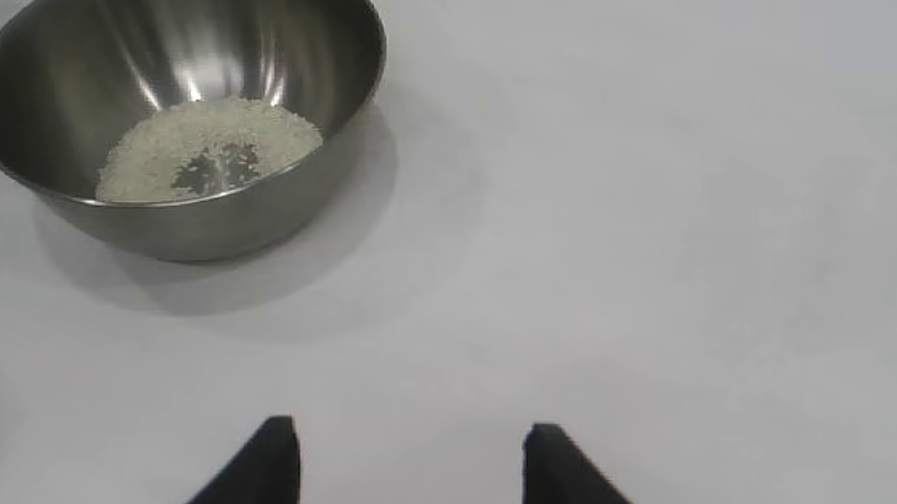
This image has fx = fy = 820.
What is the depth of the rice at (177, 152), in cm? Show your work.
Real span ≈ 9.5 cm
Endpoints: (99, 168), (315, 125)
Apparent span = √((315 − 99)² + (168 − 125)²) = 220 px
Distance from the camera = focal length × real span ÷ apparent span = 820 × 9.5 ÷ 220 = 35.4 cm
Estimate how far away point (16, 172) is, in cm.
29.0
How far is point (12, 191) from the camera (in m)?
0.36
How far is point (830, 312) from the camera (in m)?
0.31
